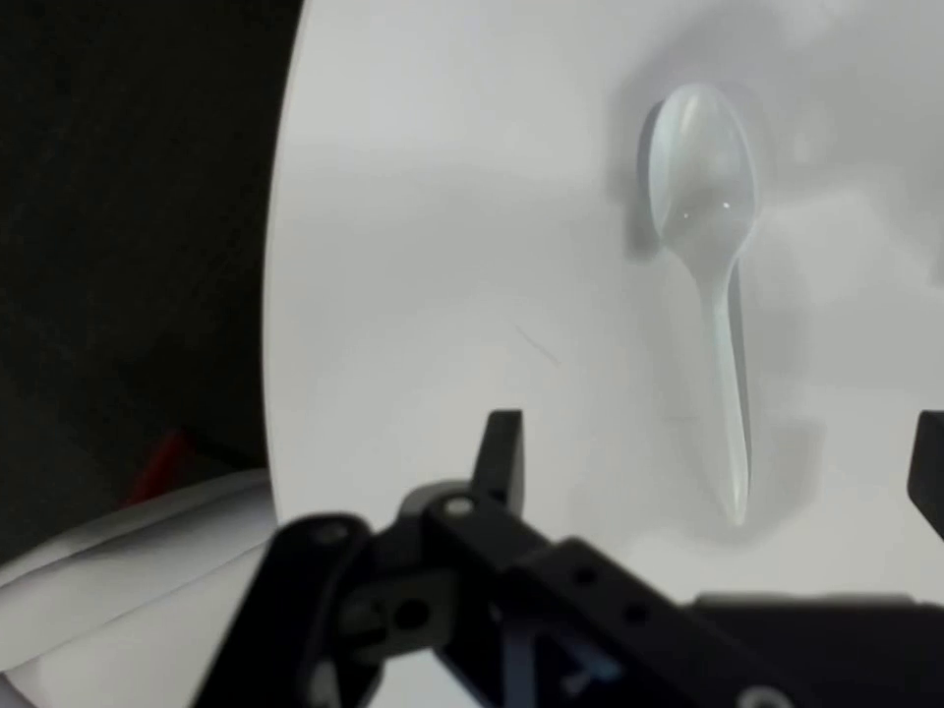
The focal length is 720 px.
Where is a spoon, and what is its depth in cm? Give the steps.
Pixel: (703, 185)
Edge pixels: (687, 84), (747, 503)
Apparent size = √((747 - 687)² + (503 - 84)²) = 423 px
Physical size ≈ 13.9 cm
Depth = focal length · physical size / apparent size = 720 · 13.9 / 423 = 23.7 cm
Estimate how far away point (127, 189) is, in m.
1.031
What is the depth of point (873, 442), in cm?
23.9
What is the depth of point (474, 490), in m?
0.123
